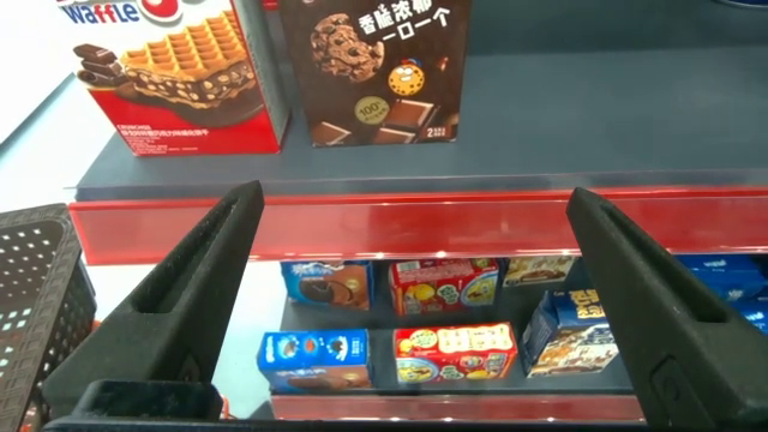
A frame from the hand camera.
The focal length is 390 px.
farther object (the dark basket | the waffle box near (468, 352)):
the waffle box
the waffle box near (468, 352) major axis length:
137 mm
